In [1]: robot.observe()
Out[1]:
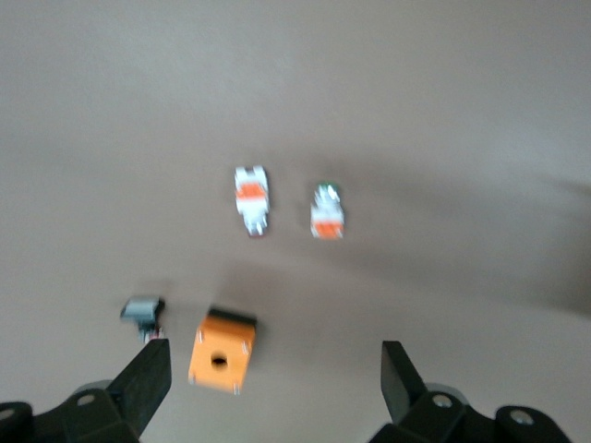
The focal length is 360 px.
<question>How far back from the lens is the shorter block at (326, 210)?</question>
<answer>0.438 metres</answer>
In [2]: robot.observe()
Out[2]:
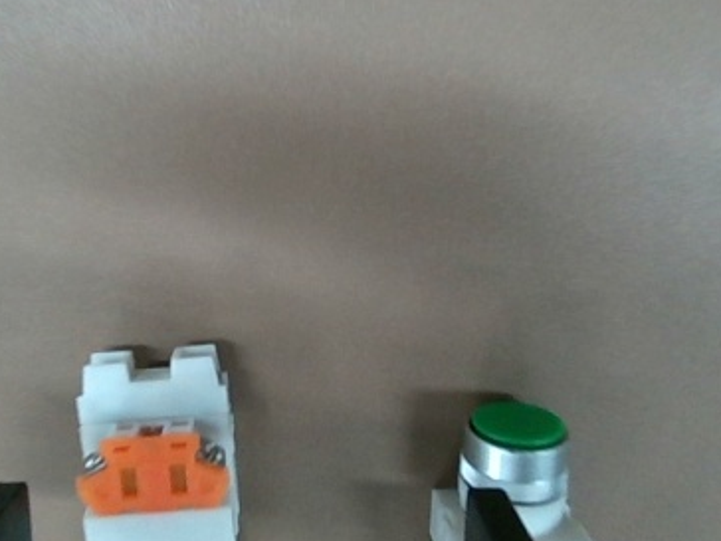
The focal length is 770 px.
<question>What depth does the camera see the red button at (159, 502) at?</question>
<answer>0.188 metres</answer>
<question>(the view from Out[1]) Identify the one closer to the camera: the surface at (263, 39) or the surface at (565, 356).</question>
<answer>the surface at (263, 39)</answer>
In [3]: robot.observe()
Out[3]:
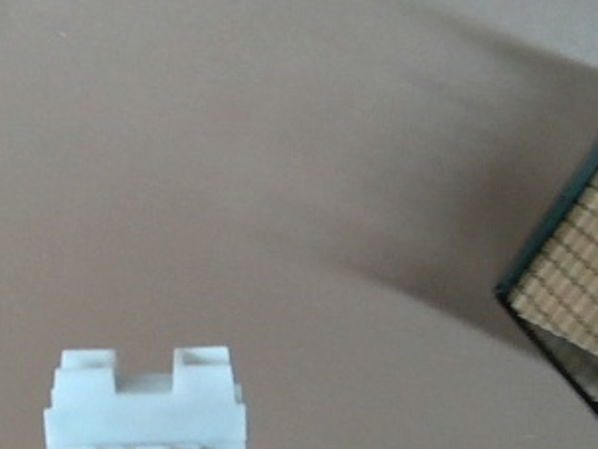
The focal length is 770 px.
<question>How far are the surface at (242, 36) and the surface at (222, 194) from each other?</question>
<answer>0.100 metres</answer>
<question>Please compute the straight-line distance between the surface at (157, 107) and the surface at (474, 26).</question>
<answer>0.197 metres</answer>
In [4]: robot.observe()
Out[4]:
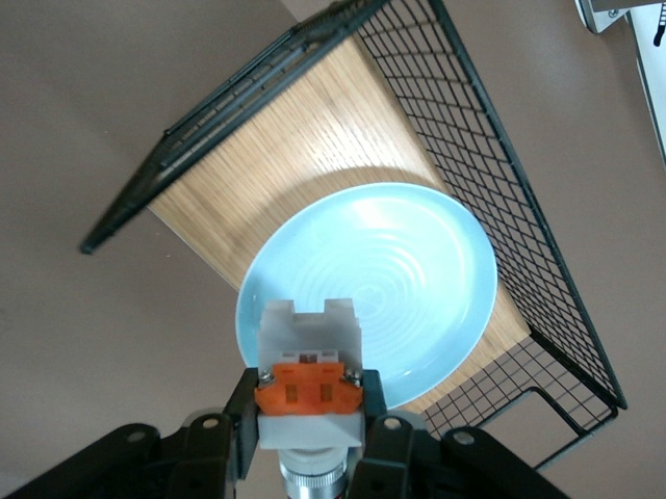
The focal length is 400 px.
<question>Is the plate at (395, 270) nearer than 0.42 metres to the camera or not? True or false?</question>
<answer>true</answer>
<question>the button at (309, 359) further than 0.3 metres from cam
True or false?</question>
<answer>false</answer>
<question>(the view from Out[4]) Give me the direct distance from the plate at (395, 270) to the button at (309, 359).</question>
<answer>0.149 metres</answer>
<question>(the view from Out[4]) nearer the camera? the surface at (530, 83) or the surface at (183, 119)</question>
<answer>the surface at (183, 119)</answer>
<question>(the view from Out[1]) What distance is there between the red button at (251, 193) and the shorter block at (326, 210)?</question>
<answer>0.093 metres</answer>
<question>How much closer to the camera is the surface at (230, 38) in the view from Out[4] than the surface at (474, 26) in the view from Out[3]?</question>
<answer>0.140 metres</answer>
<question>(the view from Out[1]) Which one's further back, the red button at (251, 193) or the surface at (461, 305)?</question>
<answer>the surface at (461, 305)</answer>
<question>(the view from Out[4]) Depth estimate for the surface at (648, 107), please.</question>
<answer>0.462 metres</answer>
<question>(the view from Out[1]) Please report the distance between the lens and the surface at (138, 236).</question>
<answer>0.481 metres</answer>
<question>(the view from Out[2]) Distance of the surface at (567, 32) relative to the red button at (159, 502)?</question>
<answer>0.157 metres</answer>
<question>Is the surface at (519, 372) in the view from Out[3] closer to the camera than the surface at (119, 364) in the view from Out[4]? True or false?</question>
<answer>false</answer>
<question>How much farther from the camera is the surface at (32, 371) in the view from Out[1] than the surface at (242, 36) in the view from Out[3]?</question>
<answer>0.074 metres</answer>
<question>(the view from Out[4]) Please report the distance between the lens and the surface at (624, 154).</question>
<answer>0.481 metres</answer>
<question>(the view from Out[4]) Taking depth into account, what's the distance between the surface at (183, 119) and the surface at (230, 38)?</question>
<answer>0.079 metres</answer>
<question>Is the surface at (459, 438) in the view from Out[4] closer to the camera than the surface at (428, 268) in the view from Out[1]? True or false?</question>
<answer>true</answer>
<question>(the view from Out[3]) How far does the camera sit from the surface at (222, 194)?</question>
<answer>0.498 metres</answer>
